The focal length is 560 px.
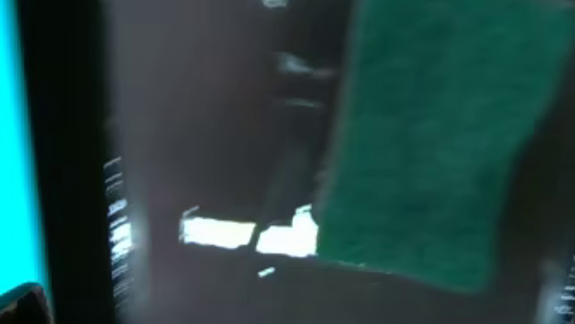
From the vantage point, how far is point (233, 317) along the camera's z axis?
23.6cm

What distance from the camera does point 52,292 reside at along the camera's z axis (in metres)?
0.248

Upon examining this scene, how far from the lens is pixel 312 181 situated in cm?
20.2

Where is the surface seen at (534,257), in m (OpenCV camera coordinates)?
(0.088, 0.034, 0.199)

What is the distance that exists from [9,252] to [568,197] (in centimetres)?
22.1

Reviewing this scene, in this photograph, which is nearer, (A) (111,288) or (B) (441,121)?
(B) (441,121)

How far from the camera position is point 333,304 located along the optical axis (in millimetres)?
225

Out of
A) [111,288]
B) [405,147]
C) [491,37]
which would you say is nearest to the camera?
[491,37]

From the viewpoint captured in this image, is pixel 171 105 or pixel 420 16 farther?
pixel 171 105

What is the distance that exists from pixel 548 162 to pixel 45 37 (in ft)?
0.583

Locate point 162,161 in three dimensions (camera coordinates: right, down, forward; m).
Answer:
(-0.046, -0.001, 0.208)

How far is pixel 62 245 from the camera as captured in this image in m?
0.235

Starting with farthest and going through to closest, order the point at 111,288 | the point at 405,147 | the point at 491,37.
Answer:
the point at 111,288
the point at 405,147
the point at 491,37

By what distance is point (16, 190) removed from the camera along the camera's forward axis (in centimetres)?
22.8

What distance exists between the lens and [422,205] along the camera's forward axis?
0.198 meters

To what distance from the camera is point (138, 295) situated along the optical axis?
9.42 inches

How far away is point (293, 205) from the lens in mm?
208

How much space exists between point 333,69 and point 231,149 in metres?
0.047

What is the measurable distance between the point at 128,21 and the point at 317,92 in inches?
2.68

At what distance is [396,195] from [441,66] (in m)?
0.049

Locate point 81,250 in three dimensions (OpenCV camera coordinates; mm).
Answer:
(-83, 36, 235)

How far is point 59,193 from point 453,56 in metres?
0.157
